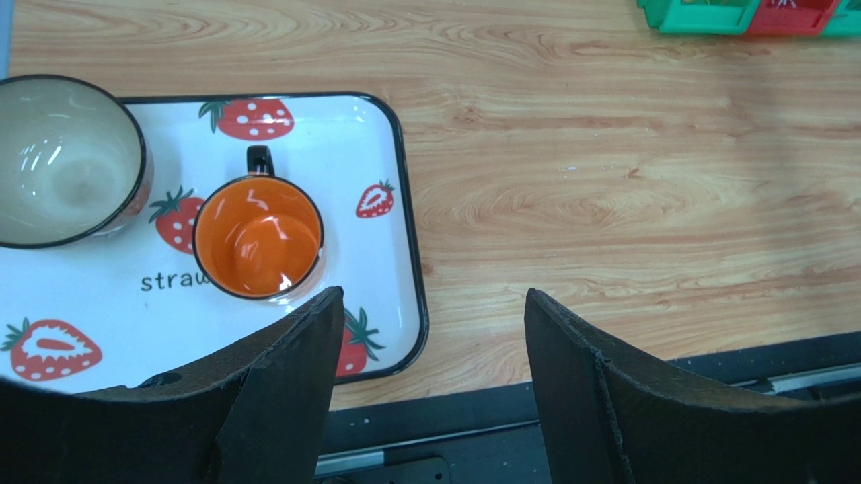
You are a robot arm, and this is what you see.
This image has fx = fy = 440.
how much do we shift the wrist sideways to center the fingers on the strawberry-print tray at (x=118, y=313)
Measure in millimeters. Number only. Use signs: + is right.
-258

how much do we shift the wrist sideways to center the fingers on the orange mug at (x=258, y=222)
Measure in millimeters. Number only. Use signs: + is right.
-153

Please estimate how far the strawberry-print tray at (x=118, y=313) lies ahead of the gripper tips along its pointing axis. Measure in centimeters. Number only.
9.9

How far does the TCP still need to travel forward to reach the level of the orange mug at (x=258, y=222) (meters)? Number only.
0.172

